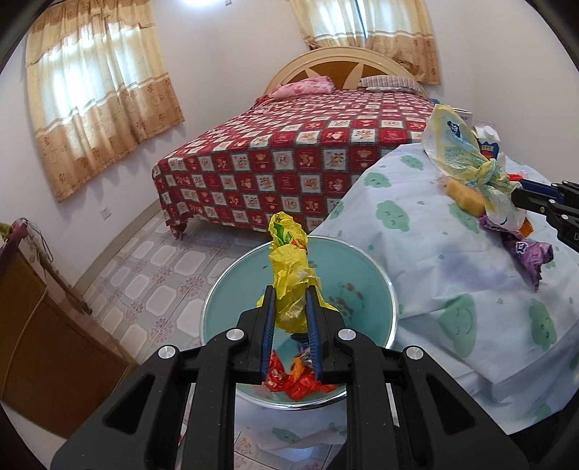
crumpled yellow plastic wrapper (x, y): (289,286)
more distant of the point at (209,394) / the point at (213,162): the point at (213,162)
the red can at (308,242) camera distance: not in this picture
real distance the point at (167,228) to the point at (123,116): 1.11m
